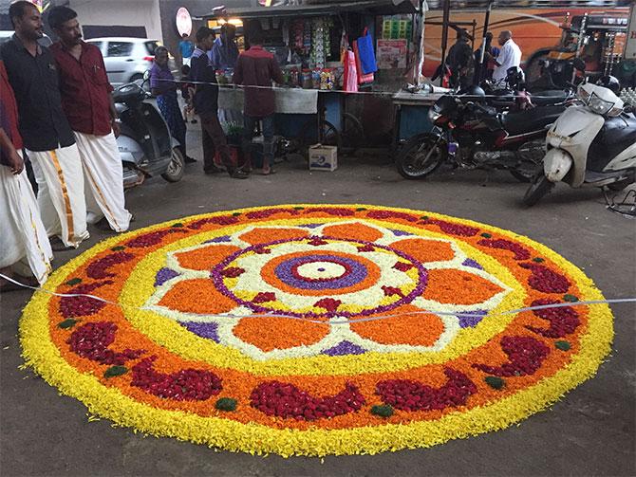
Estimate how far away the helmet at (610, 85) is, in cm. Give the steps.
Edge pixels: (597, 79), (620, 91)
Physical span ≈ 32.7 cm
Span in pixels = sqrt((620 - 597)^2 + (91 - 79)^2) = 26 px
Focal length ≈ 500 px
Distance from the camera = focal length * physical span / span in pixels = 500 * 32.7 / 26 = 628.8 cm
